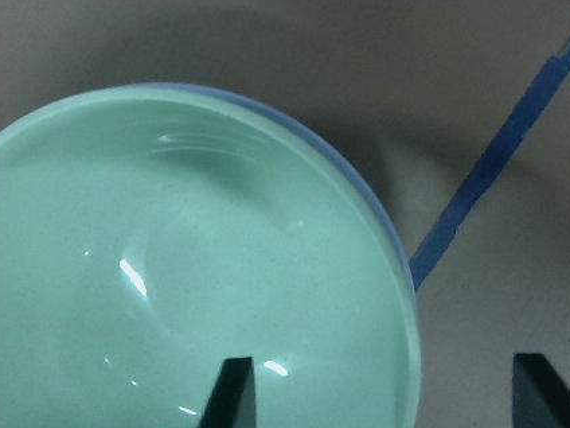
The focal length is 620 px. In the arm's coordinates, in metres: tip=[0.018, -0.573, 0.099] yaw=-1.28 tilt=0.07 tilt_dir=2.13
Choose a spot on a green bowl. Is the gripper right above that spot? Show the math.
Green bowl: pixel (145, 233)
Where the gripper would land: (381, 309)
Error right in the picture: about -0.093 m
Error up in the picture: about 0.018 m
Picture right, in the arm's axes = (cos(yaw), sin(yaw)) = (cos(-1.28), sin(-1.28)) = (0.287, -0.958)
Picture up, in the arm's axes = (-sin(yaw), cos(yaw)) = (0.958, 0.287)
Move = error right * picture right + error up * picture up = -0.093 * (0.287, -0.958) + 0.018 * (0.958, 0.287) = (-0.009, 0.094) m
New position = tip + move = (0.018, -0.573) + (-0.009, 0.094) = (0.009, -0.479) m
Distance to move = sqrt((-0.009)^2 + 0.094^2) = 0.094 m
Lined up (within 0.02 m)? 0.094 >= 0.02, so no
